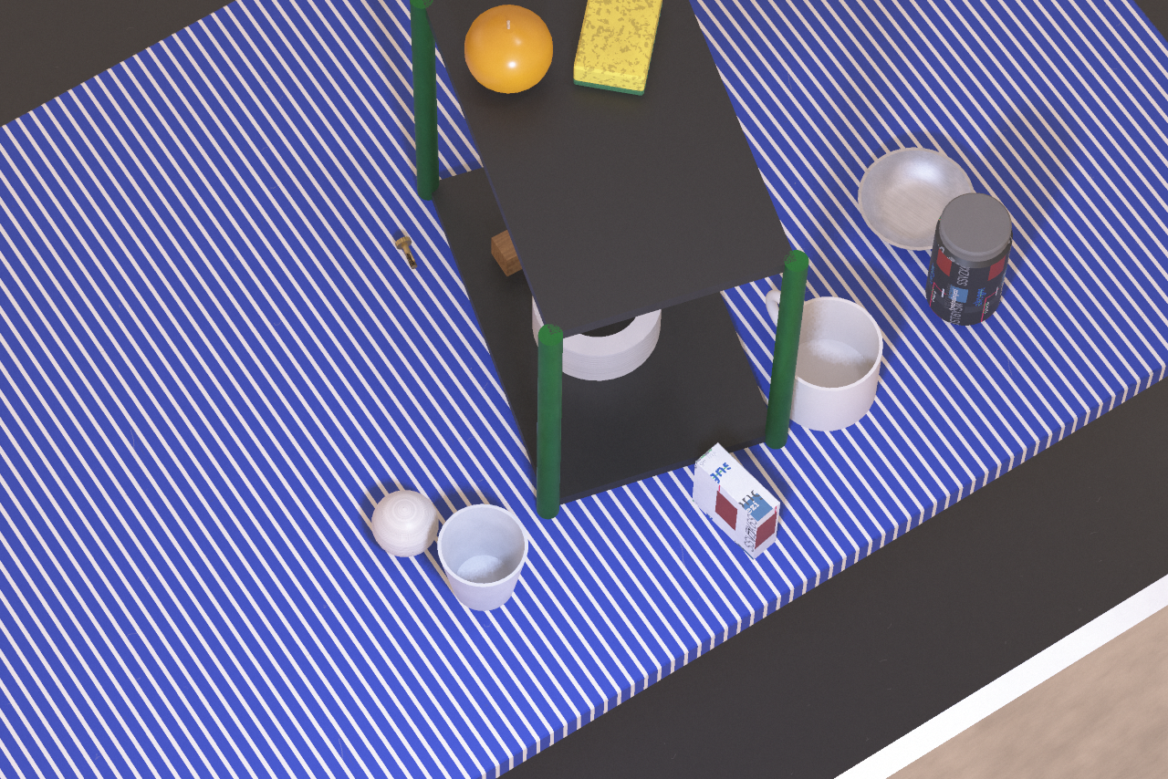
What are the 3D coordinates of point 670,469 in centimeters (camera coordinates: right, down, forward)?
(7.4, 6.8, 393.4)

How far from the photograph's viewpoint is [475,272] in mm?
4006

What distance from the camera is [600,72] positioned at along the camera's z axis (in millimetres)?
3705

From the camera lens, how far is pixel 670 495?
12.887ft

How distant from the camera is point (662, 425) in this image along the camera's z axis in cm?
394.3

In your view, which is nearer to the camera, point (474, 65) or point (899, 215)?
point (474, 65)

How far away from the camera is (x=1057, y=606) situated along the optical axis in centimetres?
478.8

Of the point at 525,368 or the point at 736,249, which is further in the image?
the point at 525,368

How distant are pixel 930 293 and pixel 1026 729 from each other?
63.1 cm

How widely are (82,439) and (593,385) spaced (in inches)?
17.39

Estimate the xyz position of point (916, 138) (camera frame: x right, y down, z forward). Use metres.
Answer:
(0.296, -0.224, 4.088)

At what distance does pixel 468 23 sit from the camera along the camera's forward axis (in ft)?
12.32

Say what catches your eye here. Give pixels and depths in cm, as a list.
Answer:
- bolt [404, 246]: 402.1 cm
- bowl [910, 195]: 405.7 cm

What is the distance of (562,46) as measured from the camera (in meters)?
3.75

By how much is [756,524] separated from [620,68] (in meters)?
0.41

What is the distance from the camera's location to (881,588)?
479.4 cm

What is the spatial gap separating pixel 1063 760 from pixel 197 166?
98.8 cm

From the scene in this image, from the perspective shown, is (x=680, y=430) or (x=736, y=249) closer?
(x=736, y=249)
